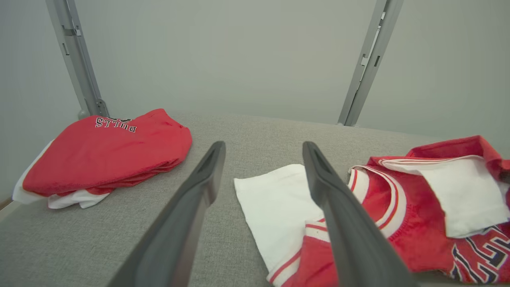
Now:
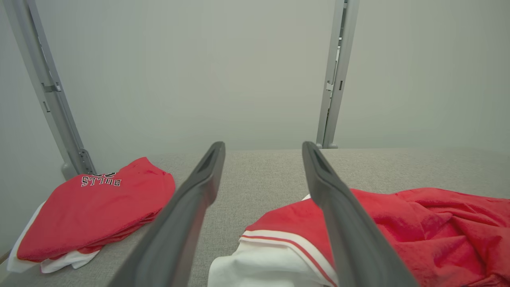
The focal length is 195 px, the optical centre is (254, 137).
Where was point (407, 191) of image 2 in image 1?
hidden
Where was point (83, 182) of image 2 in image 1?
[97, 123]
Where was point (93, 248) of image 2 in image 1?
[102, 190]
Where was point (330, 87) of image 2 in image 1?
[364, 62]
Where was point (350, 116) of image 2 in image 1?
[380, 97]
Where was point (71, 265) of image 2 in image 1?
[78, 204]
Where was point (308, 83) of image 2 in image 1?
[342, 54]
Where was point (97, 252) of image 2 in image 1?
[107, 194]
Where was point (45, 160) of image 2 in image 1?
[62, 104]
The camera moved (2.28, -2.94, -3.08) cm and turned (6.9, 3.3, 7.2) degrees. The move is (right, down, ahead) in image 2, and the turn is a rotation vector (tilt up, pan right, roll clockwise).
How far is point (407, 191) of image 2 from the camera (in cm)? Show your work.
In image 1: hidden, so can't triangulate
Estimated depth ≈ 32.6 cm
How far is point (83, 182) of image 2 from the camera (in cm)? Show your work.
In image 1: (97, 123)
Lens distortion: too large to triangulate
Estimated depth ≈ 31.0 cm
